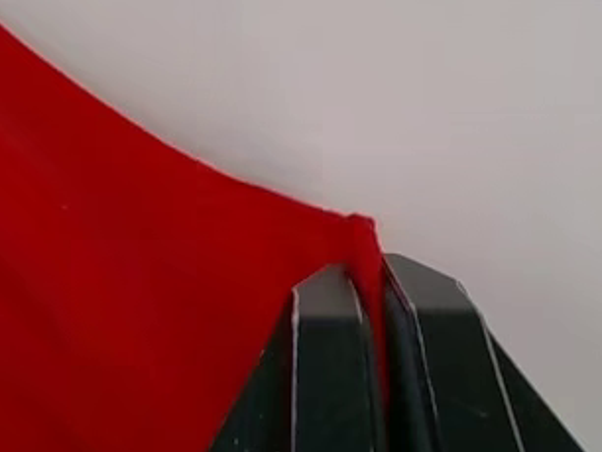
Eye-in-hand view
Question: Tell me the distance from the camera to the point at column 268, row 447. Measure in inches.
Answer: 2.5 inches

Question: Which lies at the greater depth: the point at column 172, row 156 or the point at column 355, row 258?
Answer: The point at column 172, row 156

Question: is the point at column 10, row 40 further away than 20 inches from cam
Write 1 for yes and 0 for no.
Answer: 0

